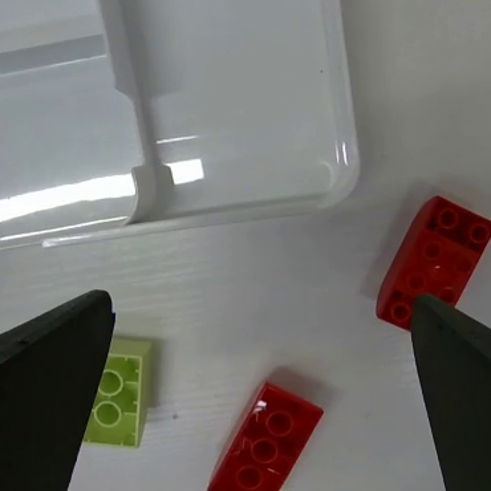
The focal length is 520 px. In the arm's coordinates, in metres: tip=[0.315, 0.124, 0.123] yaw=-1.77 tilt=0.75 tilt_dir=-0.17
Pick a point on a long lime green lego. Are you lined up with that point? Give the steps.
Long lime green lego: at (118, 413)
Where the gripper would land if lowered straight down: (275, 250)
Offset right in the picture ~ -0.073 m
Offset up in the picture ~ -0.077 m
Picture right, in the arm's axes = (cos(yaw), sin(yaw)) = (cos(-1.77), sin(-1.77)) = (-0.198, -0.980)
Picture up, in the arm's axes = (-sin(yaw), cos(yaw)) = (0.980, -0.198)
Move = offset right * picture right + offset up * picture up = -0.073 * (-0.198, -0.980) + (-0.077) * (0.980, -0.198) = (-0.061, 0.087) m
New position = tip + move = (0.315, 0.124) + (-0.061, 0.087) = (0.254, 0.211) m
Length of the move = sqrt((-0.061)**2 + 0.087**2) = 0.106 m
Lined up (within 0.02 m)? 0.106 >= 0.02, so no
